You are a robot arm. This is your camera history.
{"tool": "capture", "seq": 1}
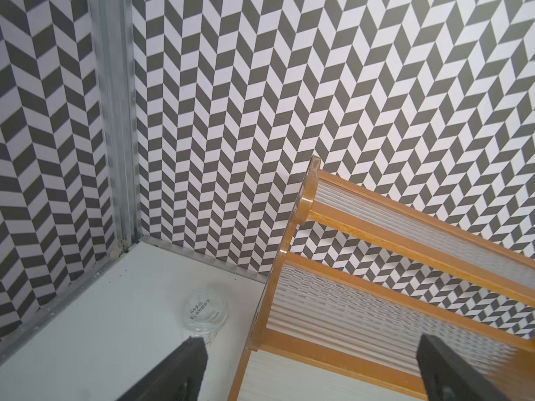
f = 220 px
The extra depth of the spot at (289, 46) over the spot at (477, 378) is 27.5cm.
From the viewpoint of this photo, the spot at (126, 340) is 36.5cm away.
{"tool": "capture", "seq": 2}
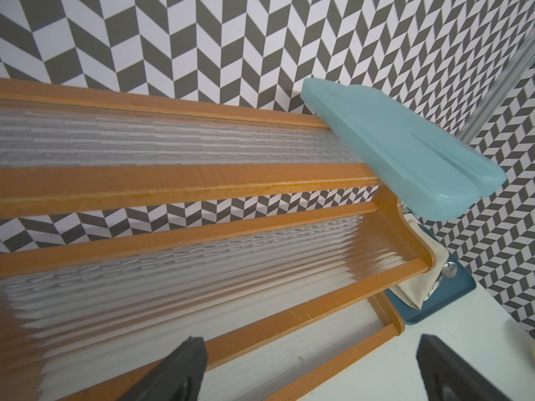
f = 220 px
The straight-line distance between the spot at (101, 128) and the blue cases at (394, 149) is 20.2cm.
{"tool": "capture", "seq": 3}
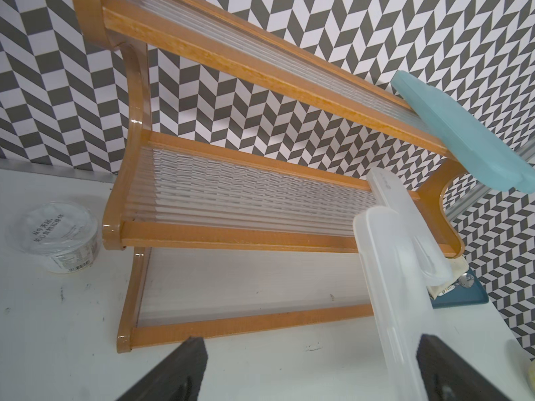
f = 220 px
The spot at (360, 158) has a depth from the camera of 48.9cm.
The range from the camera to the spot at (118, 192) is 20.3cm.
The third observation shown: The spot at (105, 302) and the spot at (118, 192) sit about 18.1cm from each other.
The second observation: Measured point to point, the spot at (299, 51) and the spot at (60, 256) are 32.4cm apart.
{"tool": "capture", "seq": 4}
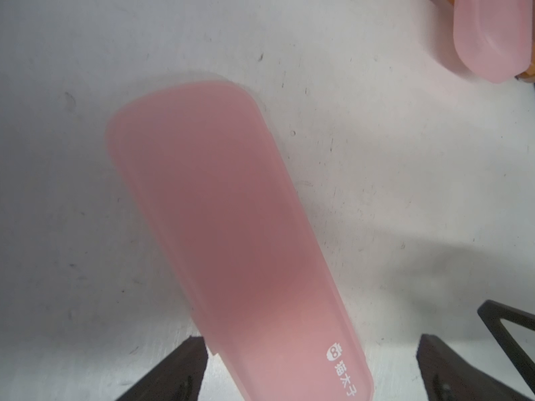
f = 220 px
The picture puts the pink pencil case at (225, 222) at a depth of 14.1cm.
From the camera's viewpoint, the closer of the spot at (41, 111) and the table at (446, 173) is the spot at (41, 111).
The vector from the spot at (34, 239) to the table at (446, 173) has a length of 29.4cm.
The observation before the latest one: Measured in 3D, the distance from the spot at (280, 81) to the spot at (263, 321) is 29.1cm.
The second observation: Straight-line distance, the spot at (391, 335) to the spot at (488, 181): 28.7cm.
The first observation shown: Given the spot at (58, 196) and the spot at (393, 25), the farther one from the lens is the spot at (58, 196).
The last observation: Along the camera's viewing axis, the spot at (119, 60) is 13.3cm out.
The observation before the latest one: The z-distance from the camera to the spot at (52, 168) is 41.2cm.
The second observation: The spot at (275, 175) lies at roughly 14.4cm from the camera.
